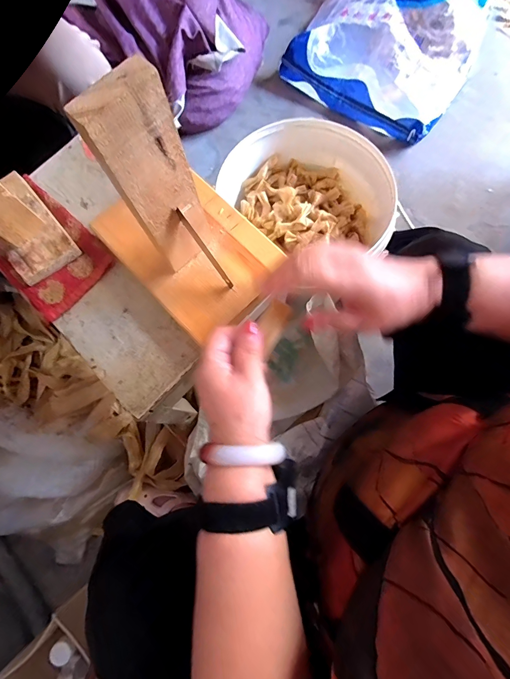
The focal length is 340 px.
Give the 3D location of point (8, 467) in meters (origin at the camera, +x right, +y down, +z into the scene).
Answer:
(-0.455, 0.237, 0.621)

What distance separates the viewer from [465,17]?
0.977 m

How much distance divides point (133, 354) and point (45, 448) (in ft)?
1.305

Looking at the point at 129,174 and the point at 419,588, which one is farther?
the point at 129,174

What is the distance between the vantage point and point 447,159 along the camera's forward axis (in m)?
0.935

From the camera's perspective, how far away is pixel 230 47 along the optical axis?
0.840 metres

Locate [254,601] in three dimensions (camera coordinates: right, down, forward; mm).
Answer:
(-1, 181, 232)

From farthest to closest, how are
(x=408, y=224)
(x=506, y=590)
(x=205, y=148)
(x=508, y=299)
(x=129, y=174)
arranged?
(x=205, y=148) → (x=408, y=224) → (x=508, y=299) → (x=129, y=174) → (x=506, y=590)

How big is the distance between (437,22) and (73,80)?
1061mm

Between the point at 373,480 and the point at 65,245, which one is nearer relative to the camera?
the point at 373,480

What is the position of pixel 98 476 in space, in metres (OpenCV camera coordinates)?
(-0.305, 0.267, 0.654)

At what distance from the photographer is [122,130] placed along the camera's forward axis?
0.214 metres

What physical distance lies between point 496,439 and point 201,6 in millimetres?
1036

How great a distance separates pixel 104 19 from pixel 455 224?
41.31 inches

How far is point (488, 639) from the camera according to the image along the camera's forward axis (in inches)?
6.23

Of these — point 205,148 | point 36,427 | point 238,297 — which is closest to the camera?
point 238,297

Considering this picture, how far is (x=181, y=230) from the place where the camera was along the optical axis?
33.4 cm

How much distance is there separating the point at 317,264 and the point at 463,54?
1199mm

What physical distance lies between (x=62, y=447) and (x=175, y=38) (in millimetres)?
943

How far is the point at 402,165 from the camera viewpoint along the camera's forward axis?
929mm

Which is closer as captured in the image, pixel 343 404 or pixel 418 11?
pixel 343 404

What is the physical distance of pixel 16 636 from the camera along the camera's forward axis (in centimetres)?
67.9

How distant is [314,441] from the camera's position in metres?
0.527
